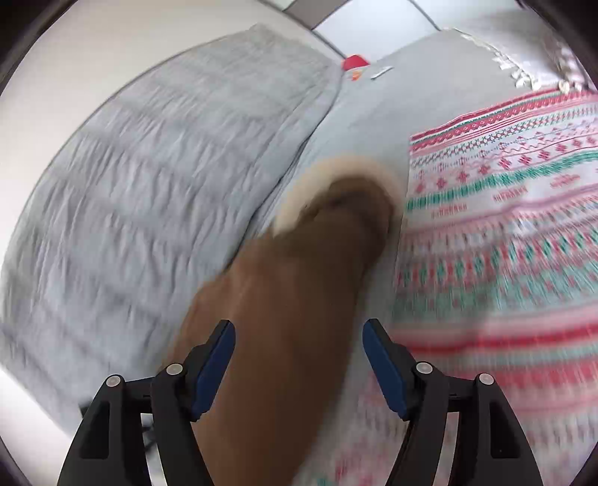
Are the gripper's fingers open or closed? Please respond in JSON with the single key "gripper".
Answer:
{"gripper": "open"}
Say whether the spot at pixel <476, 184> sits closer to the lens than the quilted grey duvet seen at <150, 187> does. Answer yes or no.
Answer:
Yes
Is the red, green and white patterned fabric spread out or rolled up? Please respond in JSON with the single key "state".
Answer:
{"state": "spread out"}
Distance of the spot at pixel <476, 184> relative to the quilted grey duvet seen at <150, 187>, in millimeters?
Answer:
518
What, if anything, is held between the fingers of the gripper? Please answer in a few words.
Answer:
Nothing appears to be held.
